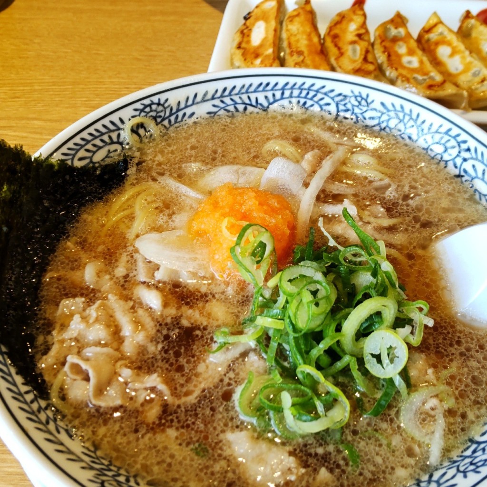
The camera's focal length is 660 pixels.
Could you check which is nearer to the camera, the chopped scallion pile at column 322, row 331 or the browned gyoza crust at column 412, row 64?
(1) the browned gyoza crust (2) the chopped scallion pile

2

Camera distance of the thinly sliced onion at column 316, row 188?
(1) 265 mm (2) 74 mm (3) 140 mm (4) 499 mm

1

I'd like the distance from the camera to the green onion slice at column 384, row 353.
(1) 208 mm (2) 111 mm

1

